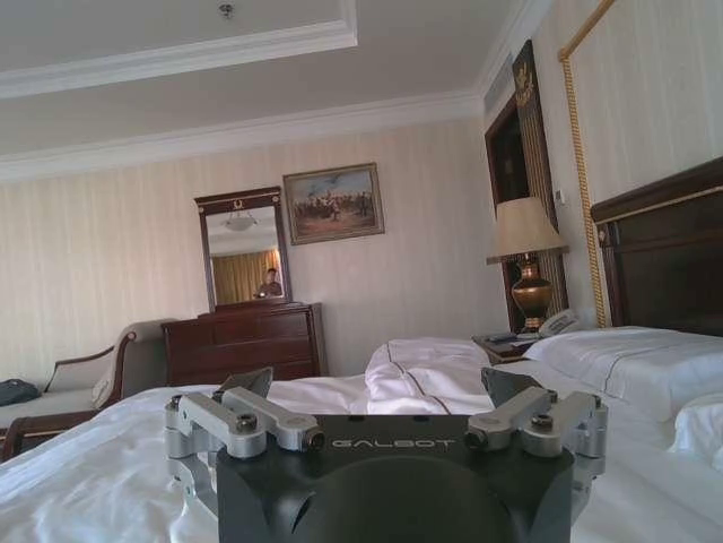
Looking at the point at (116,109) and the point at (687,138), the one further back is the point at (116,109).
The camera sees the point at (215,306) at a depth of 3.7 metres.
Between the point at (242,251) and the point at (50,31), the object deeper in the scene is the point at (242,251).
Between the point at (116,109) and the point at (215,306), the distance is 1.6 metres.
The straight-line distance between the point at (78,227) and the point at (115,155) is 0.7 metres.
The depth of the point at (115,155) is 3.8 metres.
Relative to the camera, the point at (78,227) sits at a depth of 3.8 metres.
